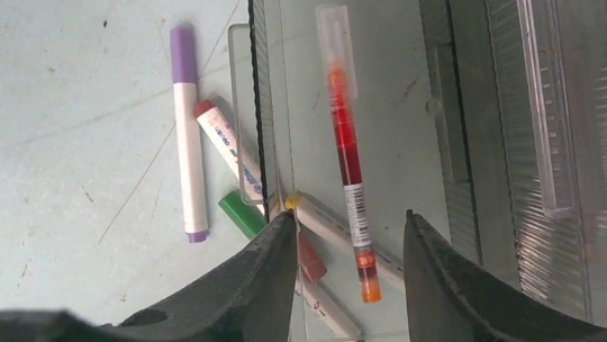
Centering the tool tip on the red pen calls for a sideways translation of 0.8 centimetres left.
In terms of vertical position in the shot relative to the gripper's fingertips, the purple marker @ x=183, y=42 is further up.
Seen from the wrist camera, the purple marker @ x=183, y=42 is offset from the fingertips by 9.5 centimetres left.
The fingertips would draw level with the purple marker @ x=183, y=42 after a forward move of 14.7 centimetres.
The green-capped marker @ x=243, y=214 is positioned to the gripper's left.
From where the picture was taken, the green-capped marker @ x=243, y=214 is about 28.2 centimetres away.
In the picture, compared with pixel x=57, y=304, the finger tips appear higher.
